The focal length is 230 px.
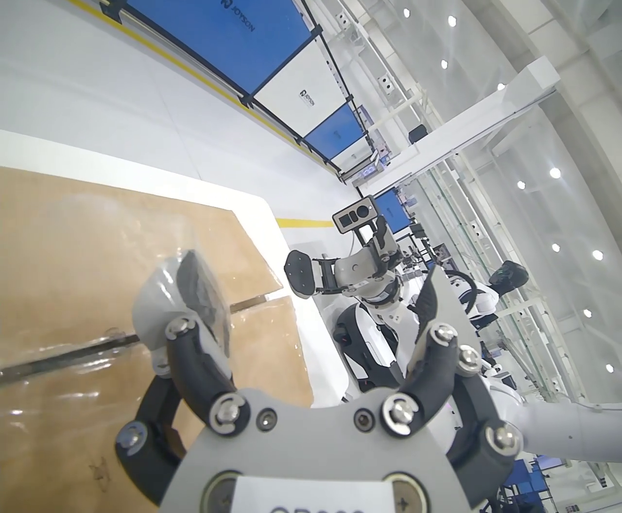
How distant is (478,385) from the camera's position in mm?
74

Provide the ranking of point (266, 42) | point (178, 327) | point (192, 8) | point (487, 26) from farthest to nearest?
point (487, 26) → point (266, 42) → point (192, 8) → point (178, 327)

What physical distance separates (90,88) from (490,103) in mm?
5425

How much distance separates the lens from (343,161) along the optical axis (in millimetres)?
5134

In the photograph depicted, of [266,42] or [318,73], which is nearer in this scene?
[266,42]

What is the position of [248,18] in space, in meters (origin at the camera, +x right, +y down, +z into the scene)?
(-0.597, -2.075, 1.885)

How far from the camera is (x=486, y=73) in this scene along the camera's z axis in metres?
4.201

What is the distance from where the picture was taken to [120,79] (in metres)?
1.240

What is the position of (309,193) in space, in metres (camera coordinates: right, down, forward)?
(-0.083, -0.888, 3.232)

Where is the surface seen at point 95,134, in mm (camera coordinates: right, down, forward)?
(-1023, -568, 1003)

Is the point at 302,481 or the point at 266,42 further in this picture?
the point at 266,42

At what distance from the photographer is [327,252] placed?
114.80 inches

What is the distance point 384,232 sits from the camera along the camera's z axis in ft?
0.803

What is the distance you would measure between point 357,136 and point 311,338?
15.724 feet

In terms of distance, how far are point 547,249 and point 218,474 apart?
7557 mm

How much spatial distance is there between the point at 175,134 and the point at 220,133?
1.808ft

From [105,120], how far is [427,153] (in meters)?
5.300

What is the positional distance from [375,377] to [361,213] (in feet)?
5.869

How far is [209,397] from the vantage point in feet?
0.213

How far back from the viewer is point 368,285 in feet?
0.975

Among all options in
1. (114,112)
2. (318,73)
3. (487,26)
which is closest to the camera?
(114,112)

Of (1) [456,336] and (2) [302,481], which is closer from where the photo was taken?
(2) [302,481]

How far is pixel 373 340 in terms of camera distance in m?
1.791
